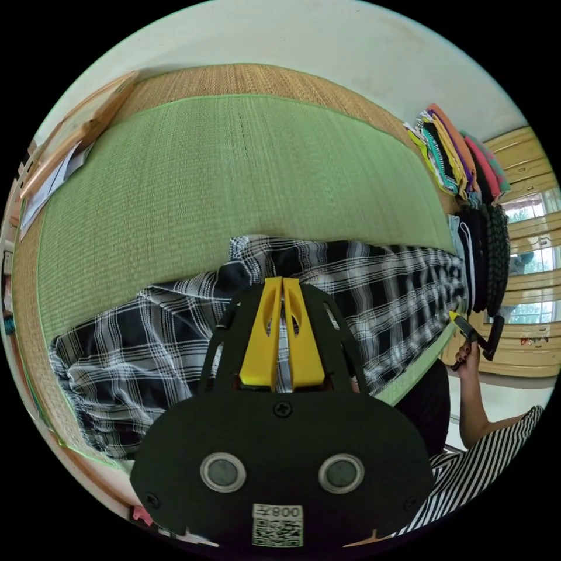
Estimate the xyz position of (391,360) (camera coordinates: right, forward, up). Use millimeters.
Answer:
(218, 268, -148)

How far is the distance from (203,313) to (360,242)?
0.867 feet

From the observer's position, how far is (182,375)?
0.575ft

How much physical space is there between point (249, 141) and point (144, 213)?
220 mm

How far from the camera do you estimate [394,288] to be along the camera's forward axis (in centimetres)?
27.4

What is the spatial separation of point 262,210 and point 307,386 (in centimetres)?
23.6

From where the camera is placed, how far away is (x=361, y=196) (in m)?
0.29

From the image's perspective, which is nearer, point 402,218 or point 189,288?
point 189,288

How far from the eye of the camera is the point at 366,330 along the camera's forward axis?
25.2cm

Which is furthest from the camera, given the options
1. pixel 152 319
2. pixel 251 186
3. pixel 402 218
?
pixel 402 218

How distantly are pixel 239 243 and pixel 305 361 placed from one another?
17.7 centimetres

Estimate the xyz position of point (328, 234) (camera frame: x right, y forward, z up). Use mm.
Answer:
(76, 263, 87)

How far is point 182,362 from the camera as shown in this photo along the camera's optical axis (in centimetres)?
17.8

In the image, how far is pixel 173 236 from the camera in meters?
0.20

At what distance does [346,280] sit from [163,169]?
35.3 centimetres

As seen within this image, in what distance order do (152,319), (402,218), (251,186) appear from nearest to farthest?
(152,319), (251,186), (402,218)

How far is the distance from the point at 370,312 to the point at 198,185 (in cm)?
34.6

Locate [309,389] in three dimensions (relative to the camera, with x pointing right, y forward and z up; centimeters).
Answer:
(1.1, 6.2, -4.4)

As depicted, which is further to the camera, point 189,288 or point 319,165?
point 319,165

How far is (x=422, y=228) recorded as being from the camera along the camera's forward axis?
0.36m

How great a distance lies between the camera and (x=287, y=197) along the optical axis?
247 mm

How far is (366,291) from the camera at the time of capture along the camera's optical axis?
0.26 m

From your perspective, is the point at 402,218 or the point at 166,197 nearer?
the point at 166,197
